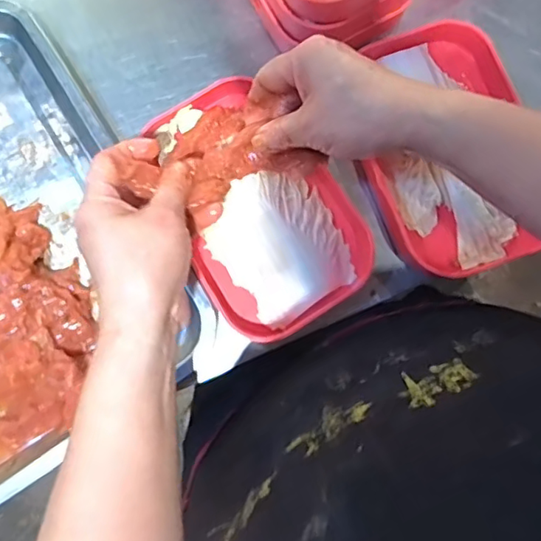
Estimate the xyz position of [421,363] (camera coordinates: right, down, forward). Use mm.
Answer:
(75, 44, 298)

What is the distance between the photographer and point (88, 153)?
43.6cm

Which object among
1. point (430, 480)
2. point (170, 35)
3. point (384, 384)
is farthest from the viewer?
point (170, 35)

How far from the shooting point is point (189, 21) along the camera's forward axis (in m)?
0.458

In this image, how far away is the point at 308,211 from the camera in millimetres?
425

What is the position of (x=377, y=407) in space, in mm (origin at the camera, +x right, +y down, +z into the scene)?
(48, 60, 272)

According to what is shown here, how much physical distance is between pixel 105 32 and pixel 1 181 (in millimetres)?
156

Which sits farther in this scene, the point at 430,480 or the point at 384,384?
the point at 384,384

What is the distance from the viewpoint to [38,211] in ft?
1.439

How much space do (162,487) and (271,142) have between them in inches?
8.11

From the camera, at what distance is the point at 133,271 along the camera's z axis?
29.8 centimetres

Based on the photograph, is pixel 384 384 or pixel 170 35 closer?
pixel 384 384

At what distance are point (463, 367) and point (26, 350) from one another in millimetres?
295

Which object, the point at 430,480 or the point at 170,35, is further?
the point at 170,35

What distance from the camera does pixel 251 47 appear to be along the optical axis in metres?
0.447

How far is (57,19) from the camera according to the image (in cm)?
45.6

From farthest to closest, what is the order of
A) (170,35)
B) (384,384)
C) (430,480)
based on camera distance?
(170,35) → (384,384) → (430,480)

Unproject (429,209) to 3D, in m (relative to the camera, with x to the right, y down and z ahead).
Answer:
(0.120, -0.049, 0.431)

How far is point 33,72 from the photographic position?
0.442 metres

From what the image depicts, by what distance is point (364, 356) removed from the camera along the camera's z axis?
34.2cm

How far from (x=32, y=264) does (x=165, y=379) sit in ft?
0.583

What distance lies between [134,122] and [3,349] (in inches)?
7.84
